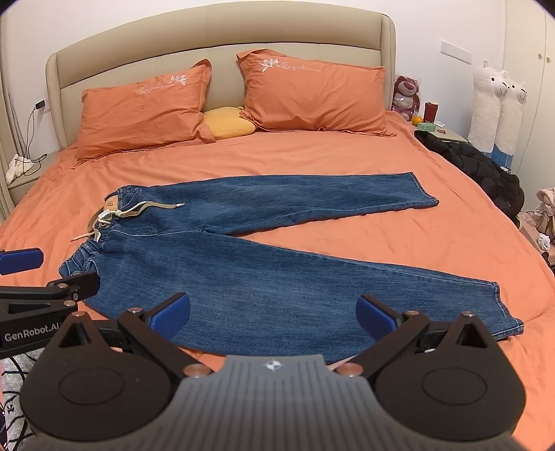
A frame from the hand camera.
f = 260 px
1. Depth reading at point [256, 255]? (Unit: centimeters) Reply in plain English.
Point [256, 255] has a depth from the camera of 46.4 centimetres.
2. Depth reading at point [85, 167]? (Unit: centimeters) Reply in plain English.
Point [85, 167] has a depth from the camera of 84.9 centimetres.
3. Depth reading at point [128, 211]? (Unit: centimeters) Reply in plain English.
Point [128, 211] has a depth from the camera of 56.5 centimetres.
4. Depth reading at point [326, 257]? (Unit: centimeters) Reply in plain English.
Point [326, 257] has a depth from the camera of 44.7 centimetres.
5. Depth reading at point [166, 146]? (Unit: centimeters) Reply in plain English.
Point [166, 146] has a depth from the camera of 90.8 centimetres.
